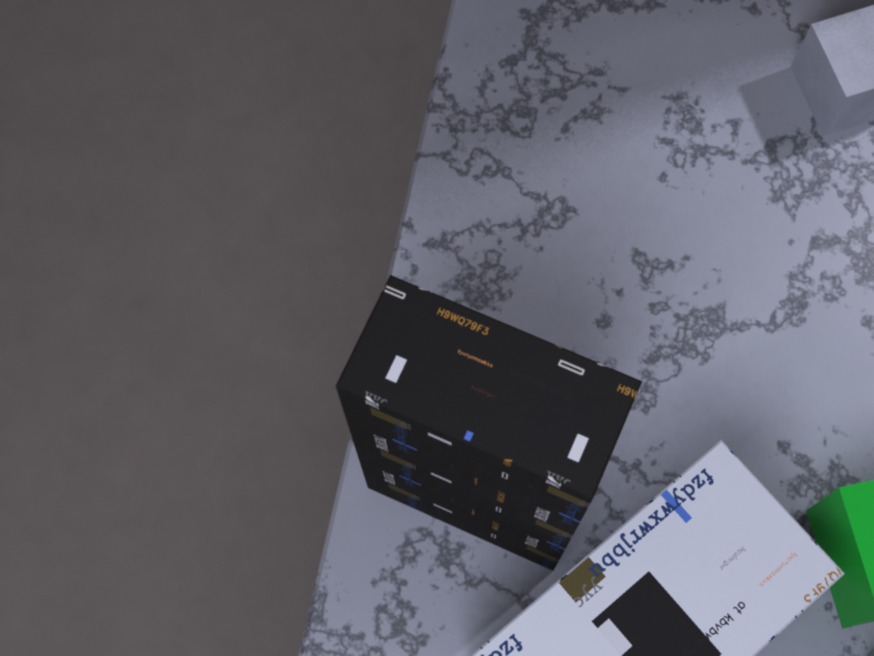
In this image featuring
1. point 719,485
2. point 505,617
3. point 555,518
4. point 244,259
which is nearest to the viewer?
point 555,518

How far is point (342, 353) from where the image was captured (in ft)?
4.283

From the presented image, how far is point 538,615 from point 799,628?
133 millimetres

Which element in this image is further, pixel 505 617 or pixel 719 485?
pixel 505 617

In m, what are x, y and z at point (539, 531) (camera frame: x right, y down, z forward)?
(0.038, 0.075, 0.482)

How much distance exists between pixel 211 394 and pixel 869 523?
34.64 inches

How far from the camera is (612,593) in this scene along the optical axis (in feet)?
1.570

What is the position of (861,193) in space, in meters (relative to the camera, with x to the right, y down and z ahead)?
(0.195, -0.062, 0.603)

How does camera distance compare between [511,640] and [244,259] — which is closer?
[511,640]

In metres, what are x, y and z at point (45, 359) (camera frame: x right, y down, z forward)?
(-0.388, 0.031, 1.307)

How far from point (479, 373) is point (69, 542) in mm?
937

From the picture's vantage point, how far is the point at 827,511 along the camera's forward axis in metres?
0.528

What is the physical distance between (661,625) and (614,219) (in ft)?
0.658

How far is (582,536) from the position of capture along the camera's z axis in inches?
21.89

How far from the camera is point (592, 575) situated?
481 millimetres

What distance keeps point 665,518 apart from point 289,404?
83.5cm

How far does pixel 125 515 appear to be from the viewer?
4.127ft

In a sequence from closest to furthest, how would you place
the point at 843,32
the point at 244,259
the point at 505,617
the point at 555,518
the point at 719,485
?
the point at 555,518, the point at 719,485, the point at 505,617, the point at 843,32, the point at 244,259

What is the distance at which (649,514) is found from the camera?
487mm

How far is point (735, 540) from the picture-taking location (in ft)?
1.588

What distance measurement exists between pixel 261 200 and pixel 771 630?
3.161 feet

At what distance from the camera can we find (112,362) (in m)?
1.305
